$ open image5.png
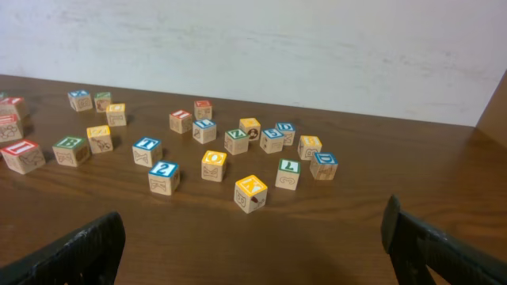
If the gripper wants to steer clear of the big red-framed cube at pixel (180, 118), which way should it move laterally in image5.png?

right

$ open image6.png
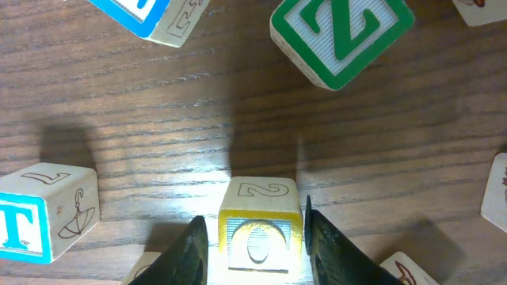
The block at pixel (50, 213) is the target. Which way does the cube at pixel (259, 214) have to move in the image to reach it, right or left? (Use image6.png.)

left

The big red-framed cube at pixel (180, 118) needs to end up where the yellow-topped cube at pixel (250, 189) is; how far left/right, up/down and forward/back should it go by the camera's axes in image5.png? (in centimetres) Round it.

right: 12; down: 10; back: 14

